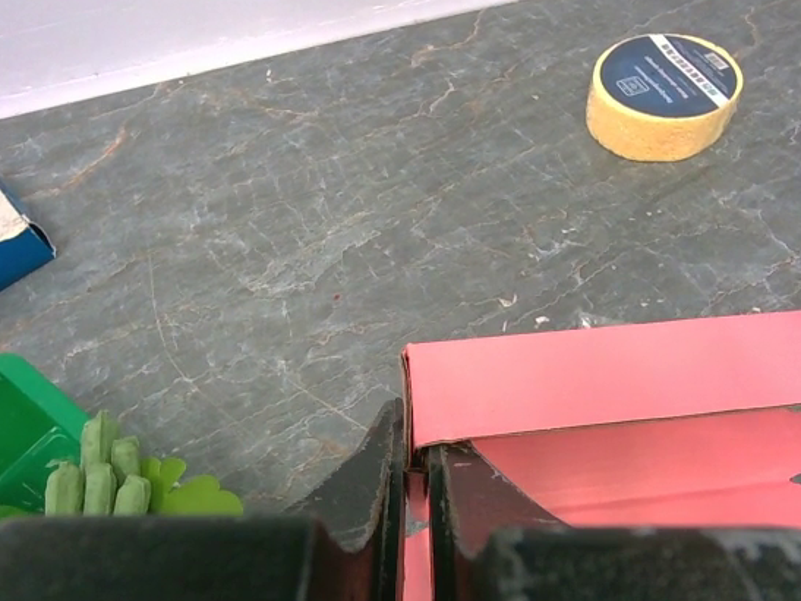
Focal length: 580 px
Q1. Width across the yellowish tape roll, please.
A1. 10.0 centimetres.

